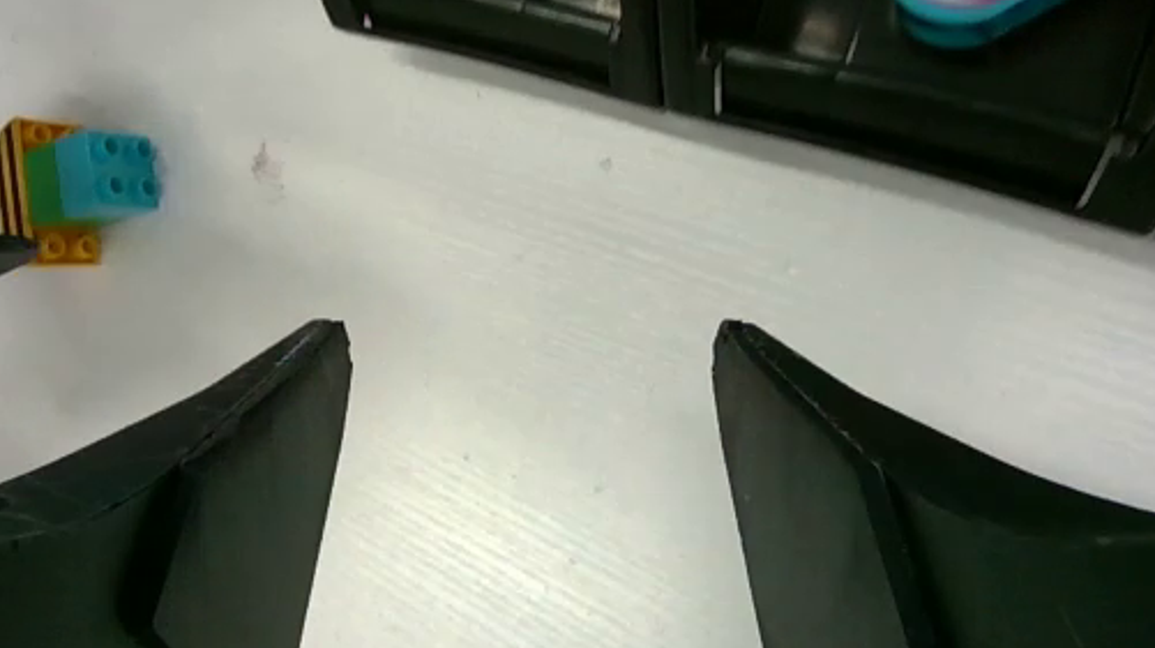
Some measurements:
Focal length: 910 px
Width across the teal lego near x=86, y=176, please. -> approximately 3.7 centimetres
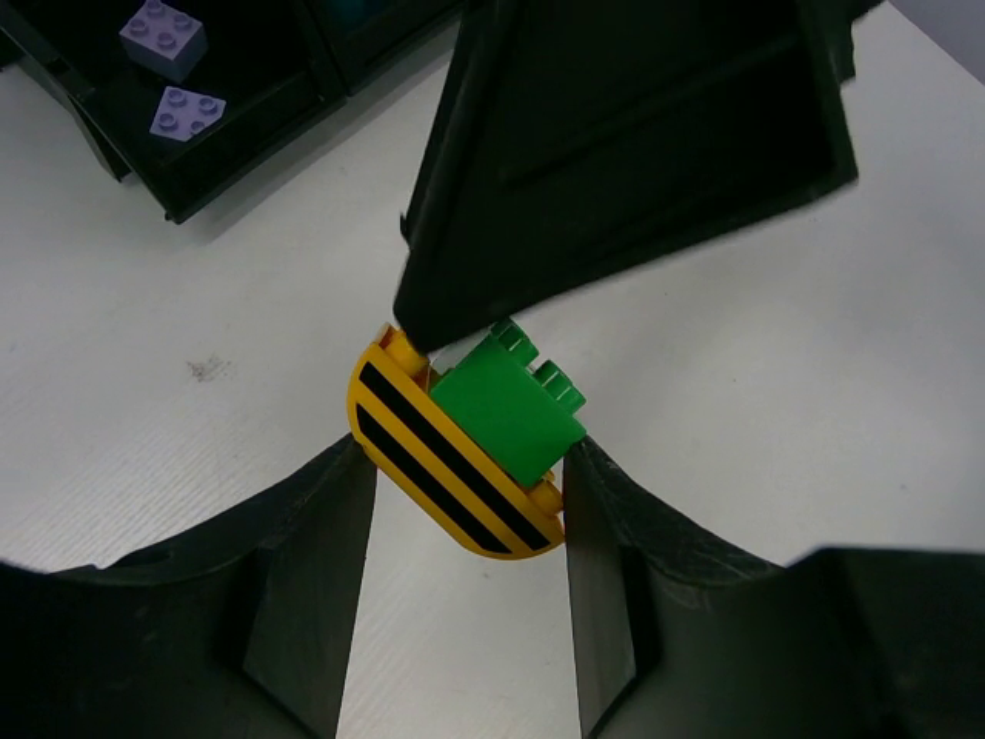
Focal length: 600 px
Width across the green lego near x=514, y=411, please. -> approximately 3.0 centimetres
